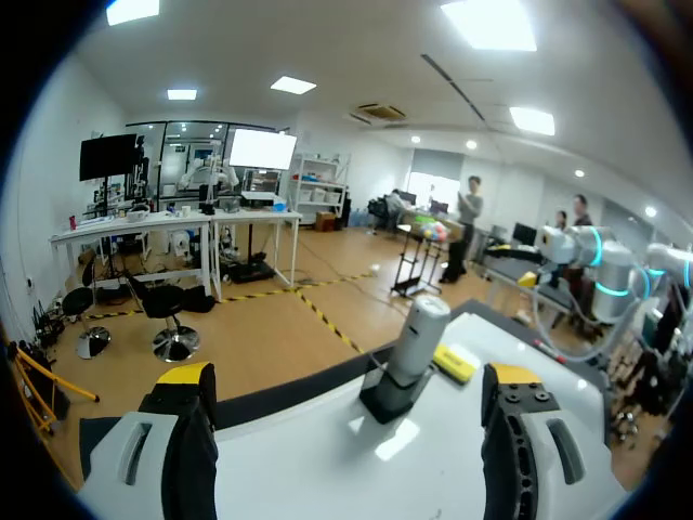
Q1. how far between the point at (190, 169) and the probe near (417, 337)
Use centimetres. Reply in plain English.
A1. As the crow flies, the point at (190, 169) to the probe near (417, 337) is 296.9 cm.

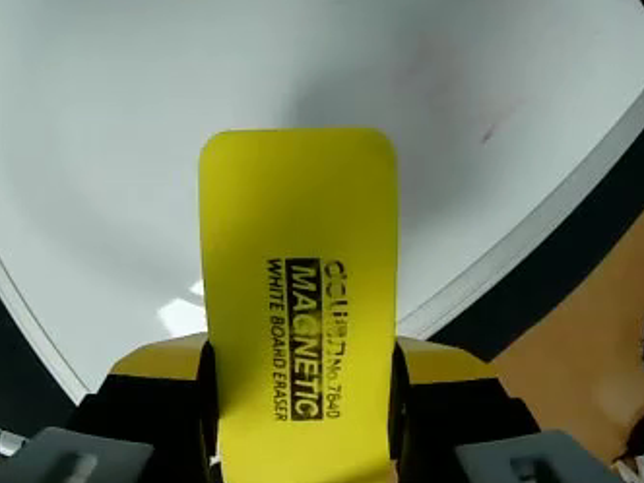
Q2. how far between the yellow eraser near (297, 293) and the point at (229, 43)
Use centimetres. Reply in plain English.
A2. As the crow flies, the yellow eraser near (297, 293) to the point at (229, 43) is 14.3 cm.

